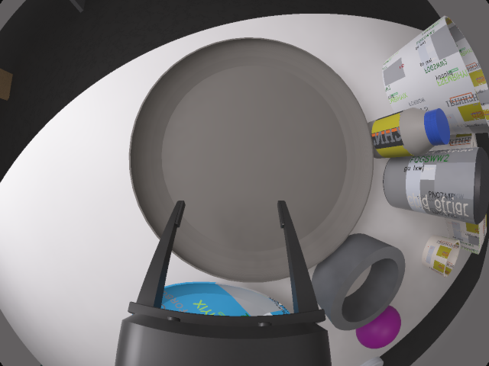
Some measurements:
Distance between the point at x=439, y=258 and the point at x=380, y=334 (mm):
152 mm
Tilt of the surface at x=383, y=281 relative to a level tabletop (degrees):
90°
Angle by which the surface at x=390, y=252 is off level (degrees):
0°
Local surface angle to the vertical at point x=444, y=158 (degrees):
0°
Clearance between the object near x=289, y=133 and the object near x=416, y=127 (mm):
4 mm
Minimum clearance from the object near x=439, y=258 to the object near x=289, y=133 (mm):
199 mm
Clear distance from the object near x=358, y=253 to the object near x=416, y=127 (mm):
87 mm
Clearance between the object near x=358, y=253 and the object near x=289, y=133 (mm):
7 mm
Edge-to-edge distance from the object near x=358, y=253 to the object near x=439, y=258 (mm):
122 mm
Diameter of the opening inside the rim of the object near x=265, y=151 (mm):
224 mm
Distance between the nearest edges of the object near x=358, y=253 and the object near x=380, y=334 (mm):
22 mm
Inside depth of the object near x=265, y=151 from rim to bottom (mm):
14 mm
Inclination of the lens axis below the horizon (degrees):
84°
